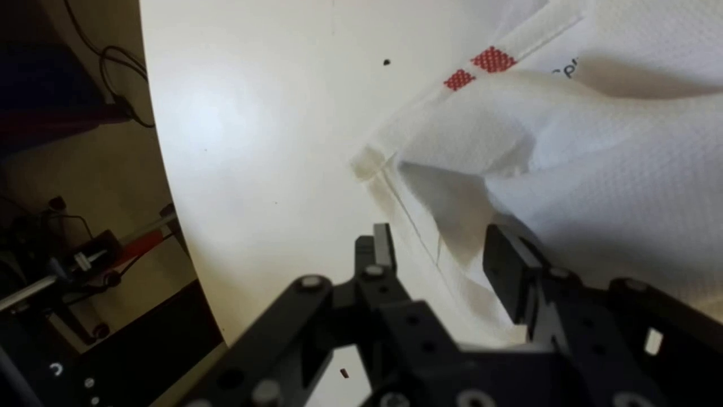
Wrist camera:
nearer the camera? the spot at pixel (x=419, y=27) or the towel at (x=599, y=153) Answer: The towel at (x=599, y=153) is the nearer one.
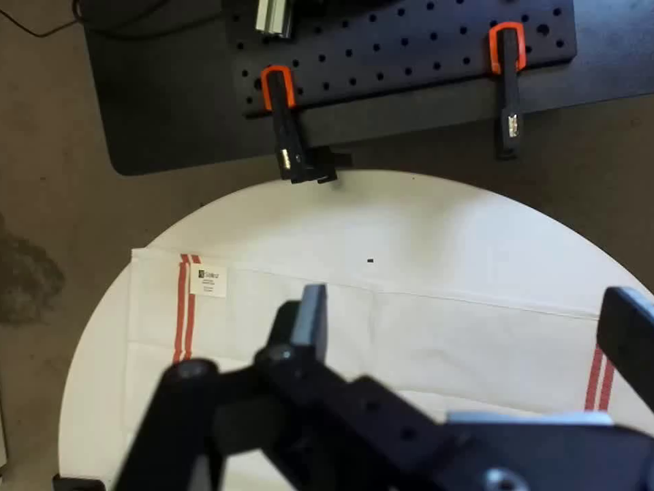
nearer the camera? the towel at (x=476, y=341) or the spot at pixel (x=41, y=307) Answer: The towel at (x=476, y=341) is the nearer one.
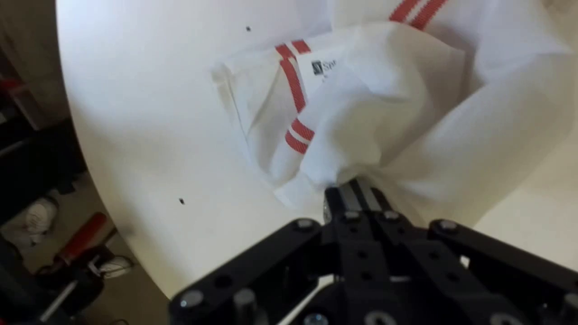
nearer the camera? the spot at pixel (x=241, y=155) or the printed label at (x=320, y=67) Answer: The printed label at (x=320, y=67) is the nearer one.
